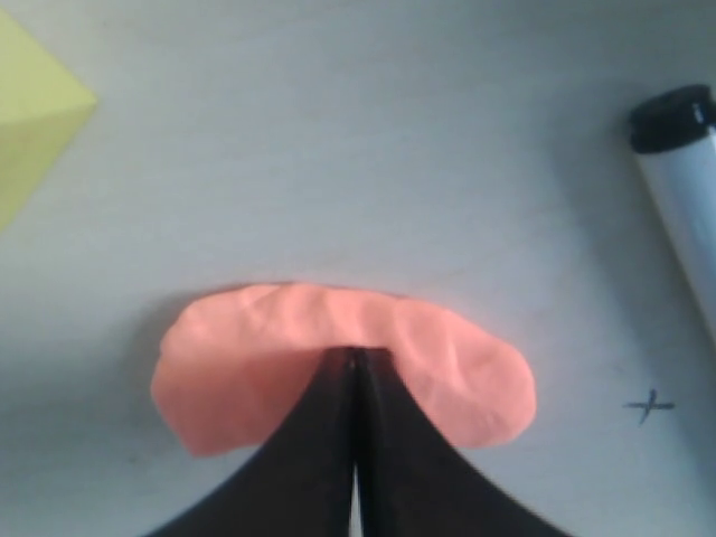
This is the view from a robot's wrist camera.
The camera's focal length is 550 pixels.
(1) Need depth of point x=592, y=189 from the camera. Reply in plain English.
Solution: Relative to the camera, point x=592, y=189 sits at a depth of 10.9 centimetres.
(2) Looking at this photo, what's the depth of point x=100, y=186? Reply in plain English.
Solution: The camera is separated from point x=100, y=186 by 12.0 centimetres.
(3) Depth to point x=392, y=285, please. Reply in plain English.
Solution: Point x=392, y=285 lies at roughly 12.2 centimetres from the camera.
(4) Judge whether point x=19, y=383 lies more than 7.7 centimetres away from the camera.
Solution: Yep.
